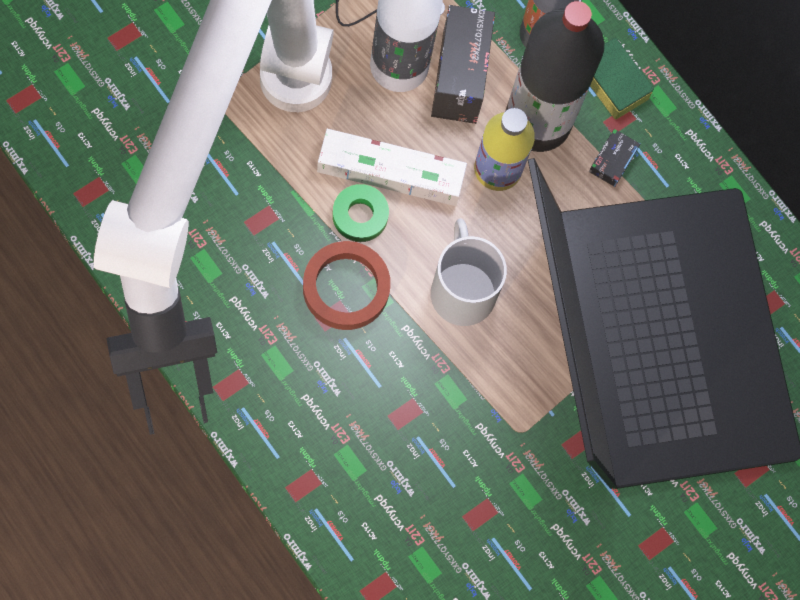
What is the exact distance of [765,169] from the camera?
2.821 metres

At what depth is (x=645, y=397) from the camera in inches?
87.96

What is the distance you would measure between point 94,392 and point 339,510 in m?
0.786

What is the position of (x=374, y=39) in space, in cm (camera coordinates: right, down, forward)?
(-3.2, -32.2, 226.4)

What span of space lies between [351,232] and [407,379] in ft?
0.640

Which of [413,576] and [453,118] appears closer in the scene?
[413,576]

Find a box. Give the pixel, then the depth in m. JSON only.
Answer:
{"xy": [614, 157], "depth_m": 2.313}

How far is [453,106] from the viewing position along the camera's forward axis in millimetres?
2293

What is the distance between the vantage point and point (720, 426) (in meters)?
2.231

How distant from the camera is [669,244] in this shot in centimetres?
229.5

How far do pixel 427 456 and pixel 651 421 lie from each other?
10.86 inches

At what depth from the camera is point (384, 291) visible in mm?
2238

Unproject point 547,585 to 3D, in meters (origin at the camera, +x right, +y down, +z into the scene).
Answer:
(0.175, 0.339, 2.175)

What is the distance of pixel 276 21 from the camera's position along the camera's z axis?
2.004 m

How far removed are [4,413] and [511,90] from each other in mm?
997

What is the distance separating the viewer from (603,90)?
7.655 feet
